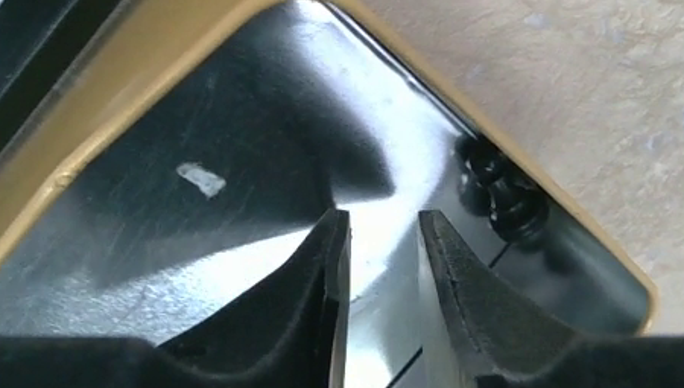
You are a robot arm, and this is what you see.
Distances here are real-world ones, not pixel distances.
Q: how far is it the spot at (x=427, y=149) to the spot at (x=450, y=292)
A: 7 cm.
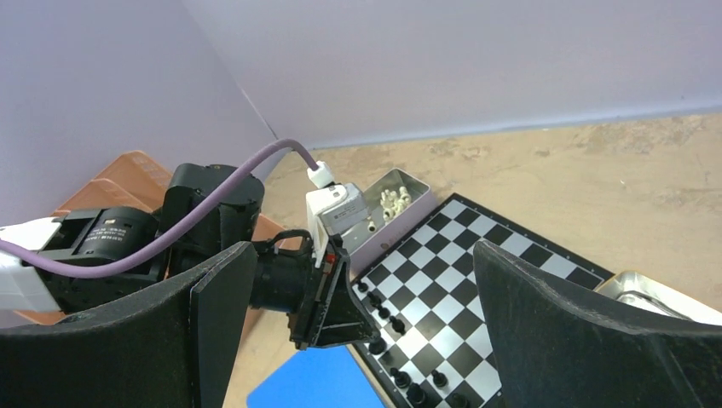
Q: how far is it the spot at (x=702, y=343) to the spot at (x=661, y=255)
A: 48 cm.
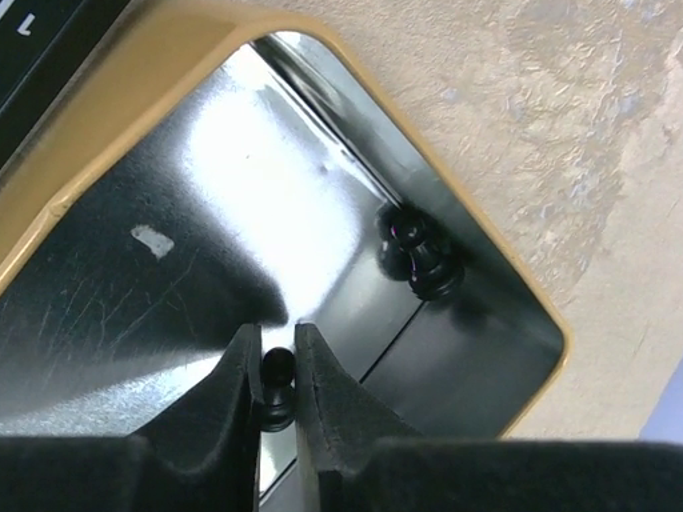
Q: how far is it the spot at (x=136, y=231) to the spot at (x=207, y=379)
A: 4 cm.
